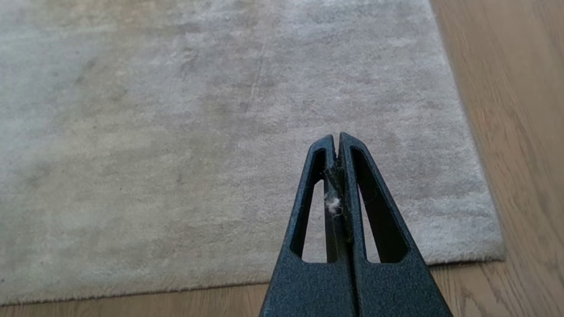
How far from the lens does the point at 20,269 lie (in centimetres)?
73.3

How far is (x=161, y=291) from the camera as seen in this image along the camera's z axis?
69.6 cm

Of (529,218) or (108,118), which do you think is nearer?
(529,218)

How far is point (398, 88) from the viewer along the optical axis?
2.779 ft

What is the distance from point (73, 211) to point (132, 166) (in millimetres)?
142

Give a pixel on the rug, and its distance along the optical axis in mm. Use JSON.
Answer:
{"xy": [164, 97], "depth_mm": 890}

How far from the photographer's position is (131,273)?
2.333 ft

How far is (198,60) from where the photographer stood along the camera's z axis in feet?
3.063

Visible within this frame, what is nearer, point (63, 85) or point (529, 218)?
point (529, 218)

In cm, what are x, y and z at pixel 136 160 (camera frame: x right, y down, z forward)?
(-31.0, 0.6, 82.0)

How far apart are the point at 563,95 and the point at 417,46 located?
1.132 feet

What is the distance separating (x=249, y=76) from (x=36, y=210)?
528 millimetres

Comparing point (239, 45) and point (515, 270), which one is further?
point (239, 45)

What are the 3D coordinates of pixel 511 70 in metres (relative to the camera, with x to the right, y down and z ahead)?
(0.538, -0.206, 0.853)

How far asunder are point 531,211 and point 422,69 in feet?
1.267

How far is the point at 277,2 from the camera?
101.1cm

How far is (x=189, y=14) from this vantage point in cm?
101.1

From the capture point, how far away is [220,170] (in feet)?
2.597
